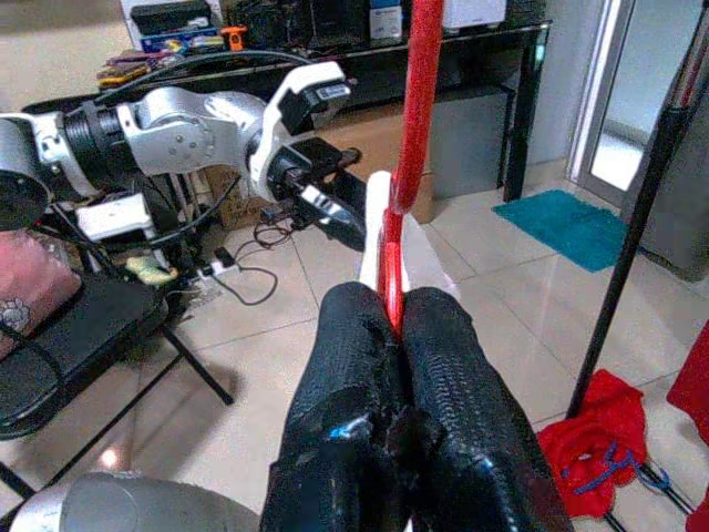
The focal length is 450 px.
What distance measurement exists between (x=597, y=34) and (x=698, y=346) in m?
1.195

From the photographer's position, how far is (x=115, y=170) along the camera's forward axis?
0.343 m

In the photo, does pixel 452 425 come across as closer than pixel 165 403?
Yes

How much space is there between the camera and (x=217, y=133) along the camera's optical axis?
13.79 inches

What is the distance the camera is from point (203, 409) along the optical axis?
3.485 feet

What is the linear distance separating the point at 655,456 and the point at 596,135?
3.617 feet

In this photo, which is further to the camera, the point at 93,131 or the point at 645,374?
the point at 645,374

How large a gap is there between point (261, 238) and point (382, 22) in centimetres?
81.9

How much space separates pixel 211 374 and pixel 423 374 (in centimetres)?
117.1

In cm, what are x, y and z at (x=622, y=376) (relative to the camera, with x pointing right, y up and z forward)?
(61.1, -26.2, 100.7)

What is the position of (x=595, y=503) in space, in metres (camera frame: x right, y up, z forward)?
(0.445, -0.446, 0.815)

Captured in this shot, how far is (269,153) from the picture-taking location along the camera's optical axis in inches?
12.89

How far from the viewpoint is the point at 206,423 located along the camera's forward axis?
1033mm

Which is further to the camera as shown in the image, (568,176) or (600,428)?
(568,176)

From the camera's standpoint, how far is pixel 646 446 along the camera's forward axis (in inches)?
34.22

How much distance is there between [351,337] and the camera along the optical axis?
7.2 cm

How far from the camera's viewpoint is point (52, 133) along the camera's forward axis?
32.6cm

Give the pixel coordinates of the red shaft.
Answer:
(420, 112)
